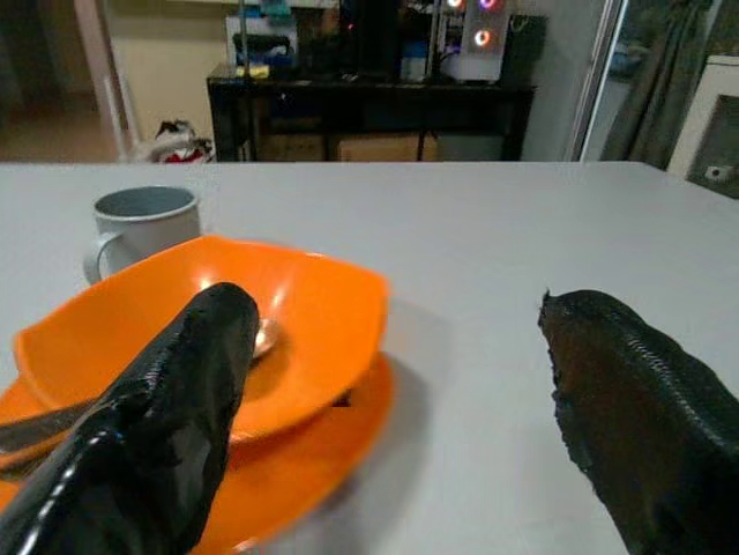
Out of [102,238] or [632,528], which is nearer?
[632,528]

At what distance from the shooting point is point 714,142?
104.7cm

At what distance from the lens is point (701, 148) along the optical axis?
106.3 centimetres

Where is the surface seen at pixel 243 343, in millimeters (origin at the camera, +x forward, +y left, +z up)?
(91, 25, -14)

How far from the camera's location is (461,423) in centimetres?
27.6

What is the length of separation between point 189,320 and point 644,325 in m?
0.075

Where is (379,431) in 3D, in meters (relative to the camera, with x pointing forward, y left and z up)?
(0.263, -0.005, -0.088)

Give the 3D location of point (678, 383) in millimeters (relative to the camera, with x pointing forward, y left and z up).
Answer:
(65, -43, -15)

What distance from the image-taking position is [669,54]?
133.9 centimetres

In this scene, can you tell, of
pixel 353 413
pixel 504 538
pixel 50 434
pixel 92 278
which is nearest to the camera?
pixel 50 434

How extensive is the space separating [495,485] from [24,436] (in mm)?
208

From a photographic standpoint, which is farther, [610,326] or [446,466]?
[446,466]

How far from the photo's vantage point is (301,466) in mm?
236

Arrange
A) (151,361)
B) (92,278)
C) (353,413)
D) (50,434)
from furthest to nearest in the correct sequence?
(92,278)
(353,413)
(50,434)
(151,361)

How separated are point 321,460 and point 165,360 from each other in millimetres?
190

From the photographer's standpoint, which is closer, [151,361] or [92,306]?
[151,361]

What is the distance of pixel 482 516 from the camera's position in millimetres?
227

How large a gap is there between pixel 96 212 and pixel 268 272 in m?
0.137

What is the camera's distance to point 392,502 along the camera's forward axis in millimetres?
231

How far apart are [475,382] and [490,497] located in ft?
0.275

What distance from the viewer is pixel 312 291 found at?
12.55 inches

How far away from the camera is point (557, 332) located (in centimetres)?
9.5

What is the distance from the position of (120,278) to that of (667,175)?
866 millimetres
